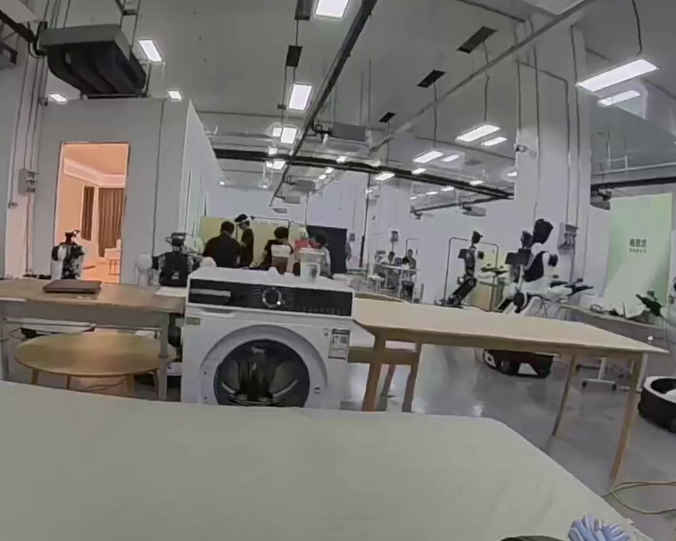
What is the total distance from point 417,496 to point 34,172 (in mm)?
6762

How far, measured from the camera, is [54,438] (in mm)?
661

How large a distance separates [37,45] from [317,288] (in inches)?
219.10

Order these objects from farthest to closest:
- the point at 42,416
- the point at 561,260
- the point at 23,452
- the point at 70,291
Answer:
1. the point at 561,260
2. the point at 70,291
3. the point at 42,416
4. the point at 23,452

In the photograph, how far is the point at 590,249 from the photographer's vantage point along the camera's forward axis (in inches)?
240.74

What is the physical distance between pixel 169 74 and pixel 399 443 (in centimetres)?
877.4

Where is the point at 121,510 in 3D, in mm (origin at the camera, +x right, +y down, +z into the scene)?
(-303, 347, 505)

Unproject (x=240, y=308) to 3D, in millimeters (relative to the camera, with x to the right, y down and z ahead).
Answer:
(-324, 126, 1422)

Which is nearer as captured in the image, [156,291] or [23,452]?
[23,452]

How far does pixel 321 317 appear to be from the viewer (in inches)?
58.43

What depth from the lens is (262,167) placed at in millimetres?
7921

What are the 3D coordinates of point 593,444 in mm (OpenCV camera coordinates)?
(1742, 1041, 2432)

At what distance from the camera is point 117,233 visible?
5918 mm

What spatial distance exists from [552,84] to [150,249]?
6.791m

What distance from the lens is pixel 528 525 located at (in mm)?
628

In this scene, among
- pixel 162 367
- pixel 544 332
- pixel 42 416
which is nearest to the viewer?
pixel 42 416

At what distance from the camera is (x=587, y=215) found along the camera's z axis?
6335 mm

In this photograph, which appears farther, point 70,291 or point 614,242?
point 614,242

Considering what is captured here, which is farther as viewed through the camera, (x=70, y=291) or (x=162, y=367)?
(x=162, y=367)

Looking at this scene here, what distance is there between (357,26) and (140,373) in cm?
459.4

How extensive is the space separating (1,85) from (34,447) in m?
6.426

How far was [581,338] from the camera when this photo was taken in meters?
1.935

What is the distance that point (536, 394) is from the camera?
3.525m
